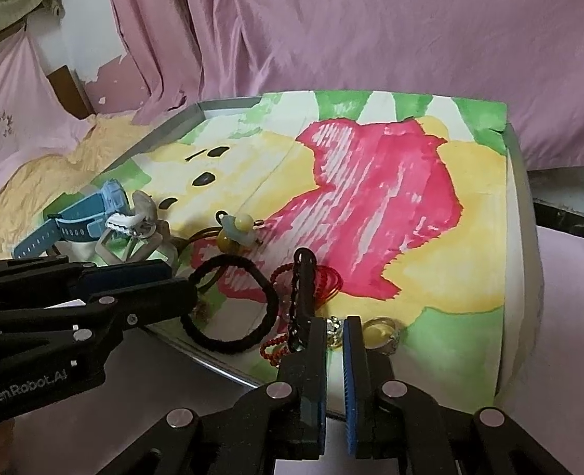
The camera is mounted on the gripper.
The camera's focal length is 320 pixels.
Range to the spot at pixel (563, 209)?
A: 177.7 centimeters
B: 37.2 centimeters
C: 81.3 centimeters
C: 81.3 centimeters
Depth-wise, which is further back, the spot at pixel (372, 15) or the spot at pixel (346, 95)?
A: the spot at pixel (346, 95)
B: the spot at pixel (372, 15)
B: the spot at pixel (372, 15)
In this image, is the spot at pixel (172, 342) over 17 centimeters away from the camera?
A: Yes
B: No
B: No
